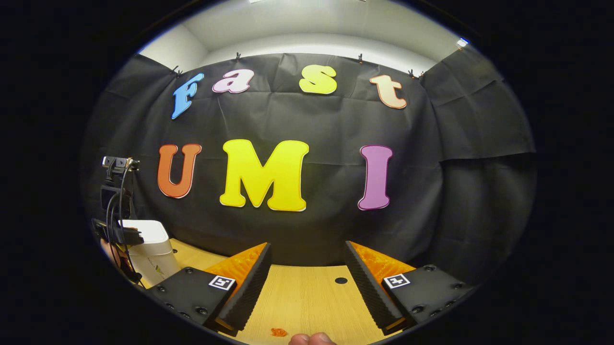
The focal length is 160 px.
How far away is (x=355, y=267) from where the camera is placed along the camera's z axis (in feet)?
0.342

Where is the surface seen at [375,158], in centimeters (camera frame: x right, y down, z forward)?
(29.0, -8.8, 61.3)

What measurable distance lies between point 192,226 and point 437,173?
1314mm

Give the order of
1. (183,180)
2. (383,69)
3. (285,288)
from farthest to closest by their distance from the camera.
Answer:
(383,69) > (183,180) > (285,288)

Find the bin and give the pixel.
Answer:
(151,251)

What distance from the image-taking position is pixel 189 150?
0.574 metres

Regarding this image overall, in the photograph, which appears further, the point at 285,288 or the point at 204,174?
the point at 204,174

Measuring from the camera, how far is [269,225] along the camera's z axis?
1.939ft

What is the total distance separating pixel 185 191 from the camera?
0.561 metres

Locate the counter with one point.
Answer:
[302,297]

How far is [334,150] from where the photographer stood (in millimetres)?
613

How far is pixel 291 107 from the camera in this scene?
2.048 ft

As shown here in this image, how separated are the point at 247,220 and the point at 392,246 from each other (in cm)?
70.5

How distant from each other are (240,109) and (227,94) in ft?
0.502

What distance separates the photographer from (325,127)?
2.035 ft

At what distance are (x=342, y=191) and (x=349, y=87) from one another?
60.3cm

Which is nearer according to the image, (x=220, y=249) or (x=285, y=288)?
(x=285, y=288)

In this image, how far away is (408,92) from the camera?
668 mm

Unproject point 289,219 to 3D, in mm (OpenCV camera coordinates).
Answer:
(-72, 196, 594)
